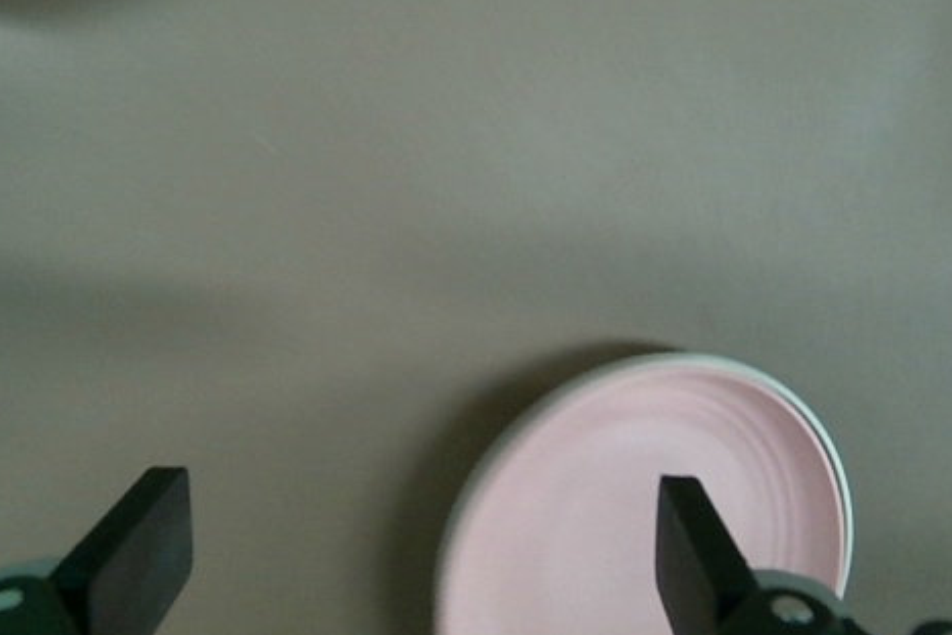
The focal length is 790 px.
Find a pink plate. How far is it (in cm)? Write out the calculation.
Position in the image: (546, 597)
Opposite edges: (438, 620), (823, 429)
Span in pixels = √((823 − 438)² + (620 − 429)²) = 430 px
True span ≈ 18.6 cm
Depth = focal length × true span ÷ span in pixels = 790 × 18.6 ÷ 430 = 34.2 cm
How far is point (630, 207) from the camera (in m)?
0.349
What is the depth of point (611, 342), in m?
0.355
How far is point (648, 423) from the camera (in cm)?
34.7
